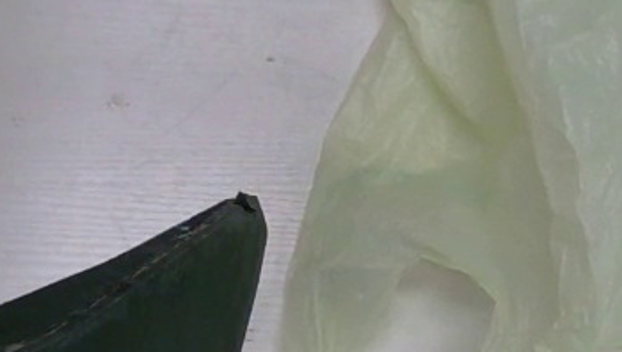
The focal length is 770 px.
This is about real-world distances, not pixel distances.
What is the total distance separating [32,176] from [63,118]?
2.9cm

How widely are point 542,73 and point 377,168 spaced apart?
113 mm

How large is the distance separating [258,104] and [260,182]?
38 millimetres

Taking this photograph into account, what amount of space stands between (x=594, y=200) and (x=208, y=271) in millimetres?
189

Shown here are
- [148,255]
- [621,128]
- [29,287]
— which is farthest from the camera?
[29,287]

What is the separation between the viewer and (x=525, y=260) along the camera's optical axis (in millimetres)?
311

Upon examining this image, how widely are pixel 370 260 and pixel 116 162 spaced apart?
124mm

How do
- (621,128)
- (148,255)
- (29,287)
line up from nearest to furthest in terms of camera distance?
(148,255) → (621,128) → (29,287)

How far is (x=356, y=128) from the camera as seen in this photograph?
14.98 inches

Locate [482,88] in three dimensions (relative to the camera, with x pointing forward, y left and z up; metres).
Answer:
(0.357, -0.082, 0.042)

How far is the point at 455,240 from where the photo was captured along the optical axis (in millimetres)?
330

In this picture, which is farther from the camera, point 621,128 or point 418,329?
point 418,329

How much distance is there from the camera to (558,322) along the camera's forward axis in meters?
0.283

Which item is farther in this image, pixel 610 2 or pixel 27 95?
pixel 27 95

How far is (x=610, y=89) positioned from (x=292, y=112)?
0.521 ft

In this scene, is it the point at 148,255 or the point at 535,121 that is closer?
the point at 148,255

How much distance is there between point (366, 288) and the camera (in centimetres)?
33.2

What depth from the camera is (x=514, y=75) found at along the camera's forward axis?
296 millimetres

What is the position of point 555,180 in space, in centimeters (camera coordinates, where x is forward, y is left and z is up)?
(28.2, -9.3, -0.2)

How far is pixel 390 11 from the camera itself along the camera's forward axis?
0.401m

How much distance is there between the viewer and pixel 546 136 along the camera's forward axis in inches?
11.23

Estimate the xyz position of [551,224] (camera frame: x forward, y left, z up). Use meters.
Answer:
(0.289, -0.093, -0.019)

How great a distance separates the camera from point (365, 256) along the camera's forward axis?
0.335m
